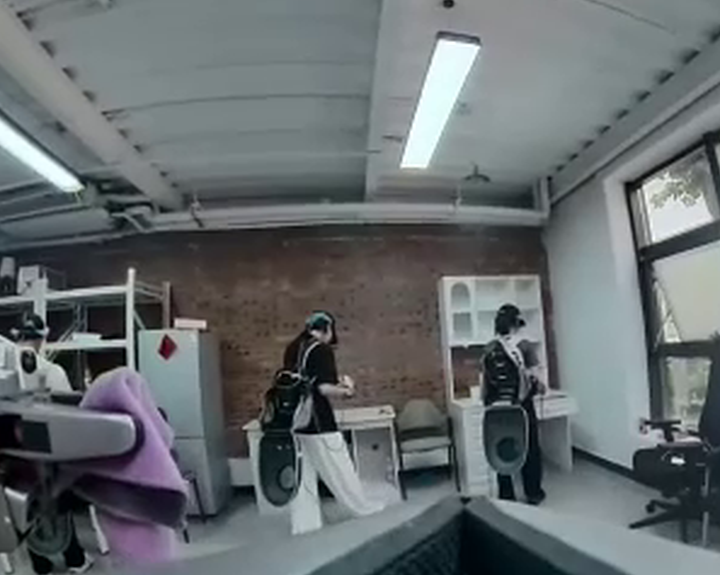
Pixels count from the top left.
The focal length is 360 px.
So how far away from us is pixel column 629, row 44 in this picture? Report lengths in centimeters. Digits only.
153.8

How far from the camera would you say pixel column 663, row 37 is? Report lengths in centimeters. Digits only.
140.1

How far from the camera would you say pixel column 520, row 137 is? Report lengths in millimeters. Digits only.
2690

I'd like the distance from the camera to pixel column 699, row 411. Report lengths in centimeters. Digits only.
186.0

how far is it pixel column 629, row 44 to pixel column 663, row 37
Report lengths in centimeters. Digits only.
20.7

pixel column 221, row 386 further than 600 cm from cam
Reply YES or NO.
NO

